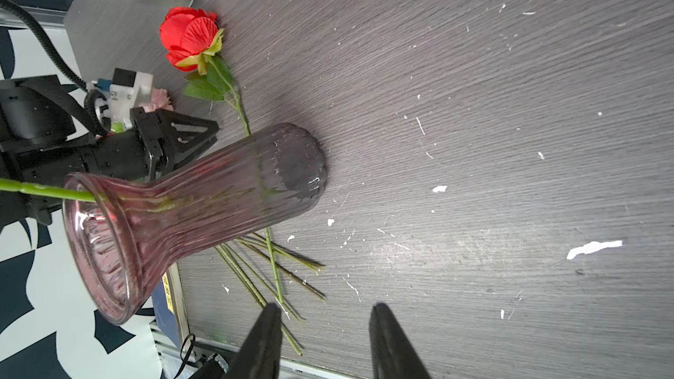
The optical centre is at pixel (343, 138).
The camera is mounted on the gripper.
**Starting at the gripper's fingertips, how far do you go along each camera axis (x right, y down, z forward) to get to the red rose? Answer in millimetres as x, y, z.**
(-172, -189, 277)

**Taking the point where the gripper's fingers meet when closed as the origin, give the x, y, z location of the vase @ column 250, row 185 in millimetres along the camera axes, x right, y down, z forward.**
(-66, -19, 166)

